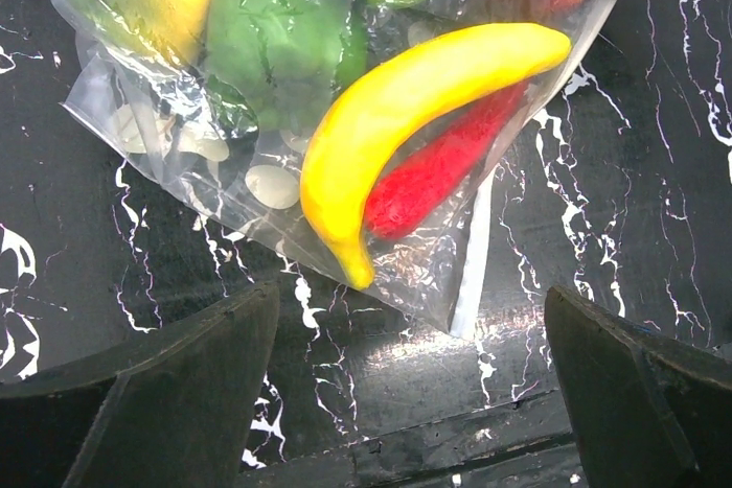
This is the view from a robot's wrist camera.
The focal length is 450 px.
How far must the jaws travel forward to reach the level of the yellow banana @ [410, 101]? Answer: 3.5 in
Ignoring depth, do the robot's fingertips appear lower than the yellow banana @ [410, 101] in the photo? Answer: yes
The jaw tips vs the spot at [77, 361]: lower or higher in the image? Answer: higher
